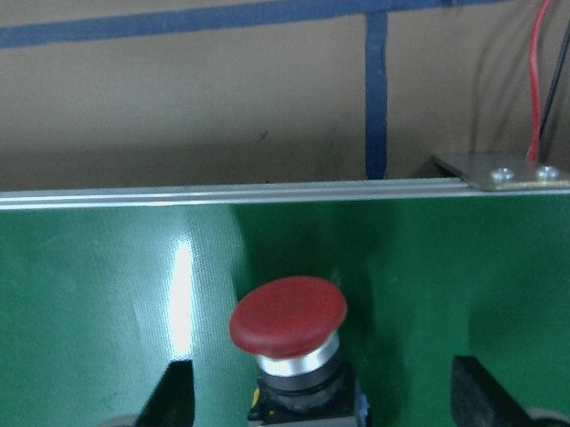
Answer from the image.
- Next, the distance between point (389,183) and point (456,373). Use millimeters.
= 70
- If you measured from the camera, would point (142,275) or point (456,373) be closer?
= point (456,373)
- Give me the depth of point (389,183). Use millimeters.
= 160
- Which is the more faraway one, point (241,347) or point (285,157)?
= point (285,157)
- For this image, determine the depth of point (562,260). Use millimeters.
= 144
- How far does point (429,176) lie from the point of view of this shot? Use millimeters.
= 209
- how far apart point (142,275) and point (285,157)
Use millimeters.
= 91
